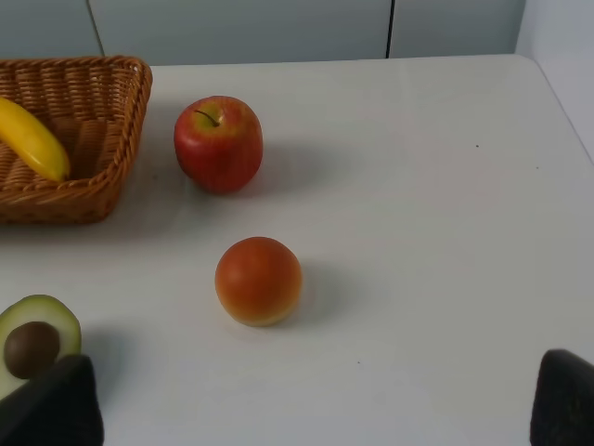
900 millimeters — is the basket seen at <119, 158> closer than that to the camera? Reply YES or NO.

YES

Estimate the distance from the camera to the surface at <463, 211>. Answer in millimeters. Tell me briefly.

I'd estimate 491 millimeters.

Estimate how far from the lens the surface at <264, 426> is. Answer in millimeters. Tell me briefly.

Looks like 372 millimeters.

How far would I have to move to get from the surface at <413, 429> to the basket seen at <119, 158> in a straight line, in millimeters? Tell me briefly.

Just about 299 millimeters.

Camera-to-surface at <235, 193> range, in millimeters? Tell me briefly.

Depth: 511 millimeters.

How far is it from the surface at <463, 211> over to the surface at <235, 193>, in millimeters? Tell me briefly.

Roughly 204 millimeters.

